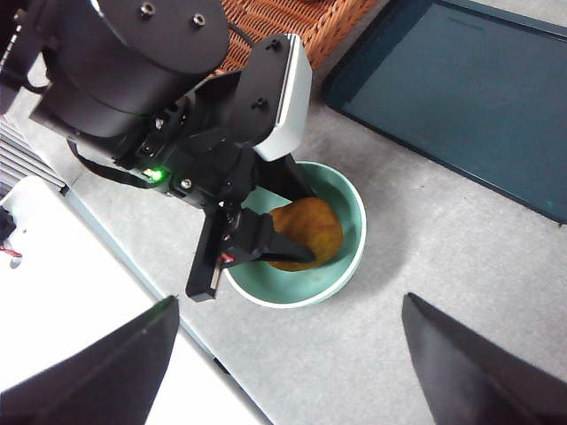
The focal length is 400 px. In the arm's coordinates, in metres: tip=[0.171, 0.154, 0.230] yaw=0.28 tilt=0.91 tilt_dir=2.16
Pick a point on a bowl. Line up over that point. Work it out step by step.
Bowl: pixel (349, 257)
Spot straight below the gripper: (390, 374)
Offset right in the image: about -0.019 m
Offset up in the image: about 0.083 m
Image right, in the arm's axes = (cos(yaw), sin(yaw)) = (cos(0.28), sin(0.28)) = (0.961, 0.276)
Image up, in the arm's axes = (-sin(yaw), cos(yaw)) = (-0.276, 0.961)
Move = offset right * image right + offset up * image up = -0.019 * (0.961, 0.276) + 0.083 * (-0.276, 0.961) = (-0.041, 0.075) m
Goal = tip + move = (0.171, 0.154) + (-0.041, 0.075) = (0.130, 0.229) m
Length of the move = sqrt((-0.041)^2 + 0.075^2) = 0.085 m
Lined up to begin with (within 0.02 m)? 0.085 >= 0.02, so no
